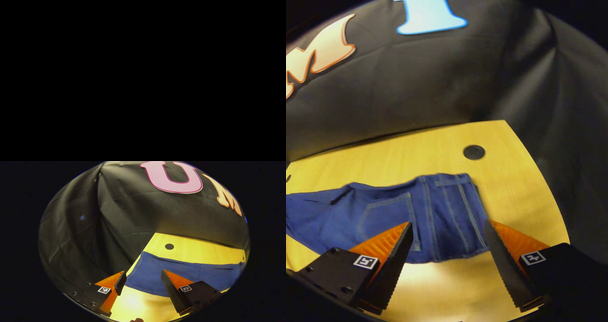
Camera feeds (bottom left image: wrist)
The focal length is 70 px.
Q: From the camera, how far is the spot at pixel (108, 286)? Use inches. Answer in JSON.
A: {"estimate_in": 2.9}
